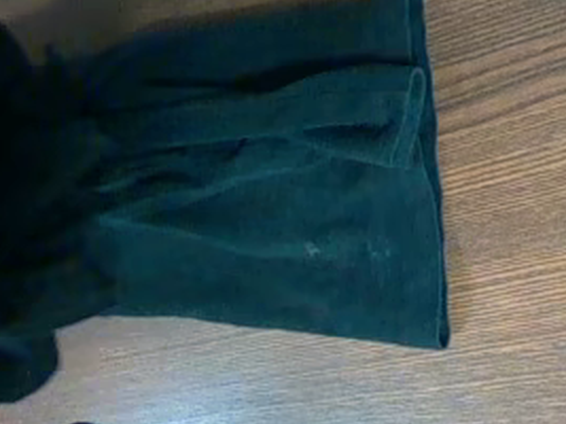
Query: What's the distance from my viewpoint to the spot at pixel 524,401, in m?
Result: 0.304 m
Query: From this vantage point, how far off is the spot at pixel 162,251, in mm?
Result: 398 mm
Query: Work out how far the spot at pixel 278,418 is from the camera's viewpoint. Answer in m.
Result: 0.383 m
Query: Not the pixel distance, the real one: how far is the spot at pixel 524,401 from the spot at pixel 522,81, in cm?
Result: 14.6 cm
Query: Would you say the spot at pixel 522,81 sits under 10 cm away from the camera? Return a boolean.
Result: false
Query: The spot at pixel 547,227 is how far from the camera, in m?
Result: 0.285 m
